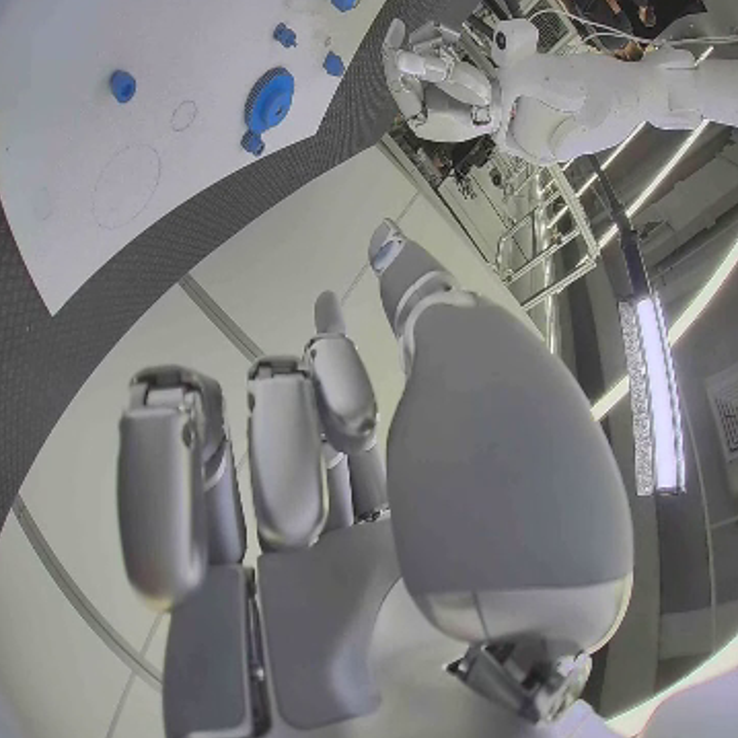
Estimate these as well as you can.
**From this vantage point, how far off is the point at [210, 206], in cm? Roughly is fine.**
~29 cm

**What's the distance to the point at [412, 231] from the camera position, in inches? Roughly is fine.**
~51 in

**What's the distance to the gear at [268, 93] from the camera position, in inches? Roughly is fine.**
~8 in

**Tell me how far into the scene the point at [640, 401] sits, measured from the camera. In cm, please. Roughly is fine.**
~40 cm

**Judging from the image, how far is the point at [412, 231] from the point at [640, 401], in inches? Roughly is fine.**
~45 in

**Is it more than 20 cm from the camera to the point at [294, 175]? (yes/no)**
yes

